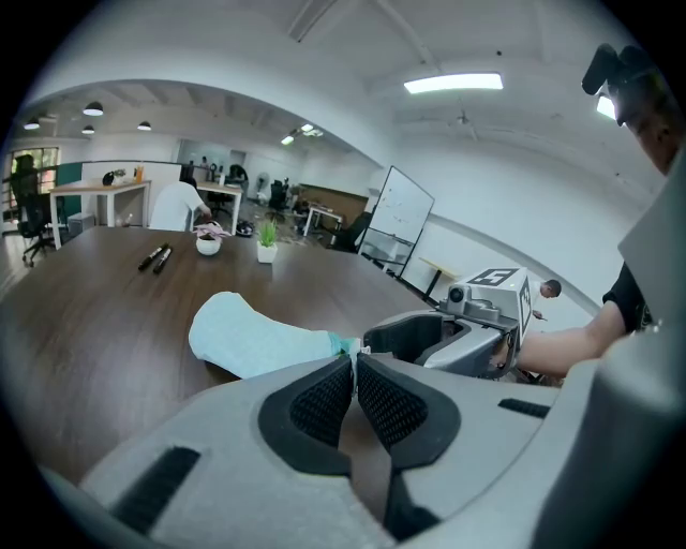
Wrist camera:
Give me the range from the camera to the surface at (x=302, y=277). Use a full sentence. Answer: Along the camera's viewing axis, the surface at (x=302, y=277) is 42.8 centimeters out.
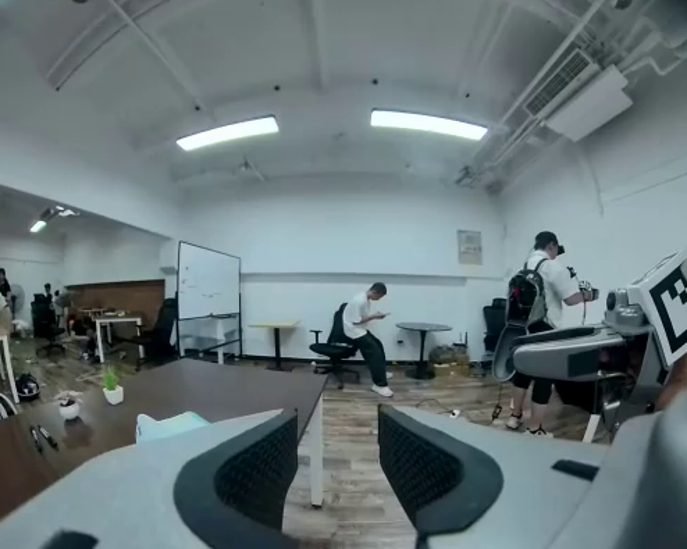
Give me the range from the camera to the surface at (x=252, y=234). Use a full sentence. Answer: Along the camera's viewing axis, the surface at (x=252, y=234) is 320.7 centimeters out.
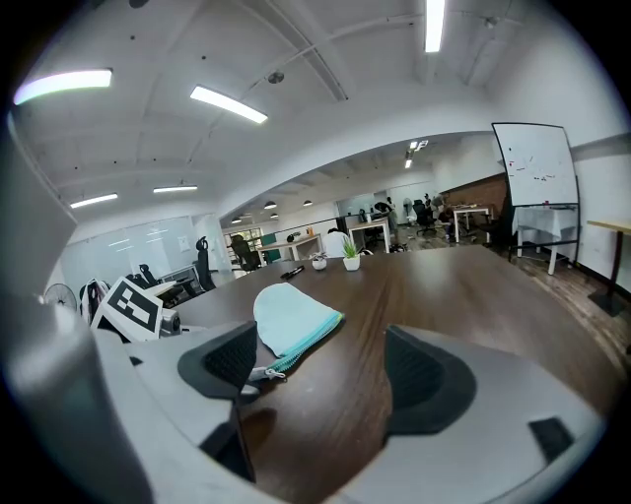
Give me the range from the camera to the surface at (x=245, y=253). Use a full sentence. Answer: Along the camera's viewing axis, the surface at (x=245, y=253) is 297.4 centimeters out.
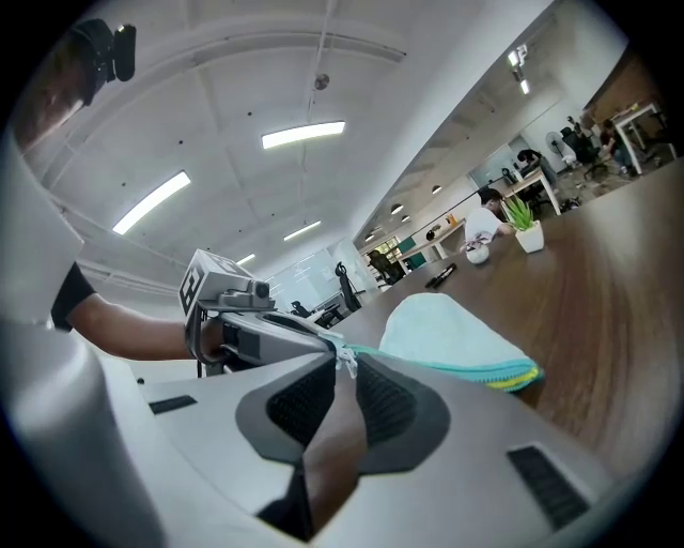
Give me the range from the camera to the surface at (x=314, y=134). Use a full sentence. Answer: Along the camera's viewing axis, the surface at (x=314, y=134) is 175.2 centimeters out.
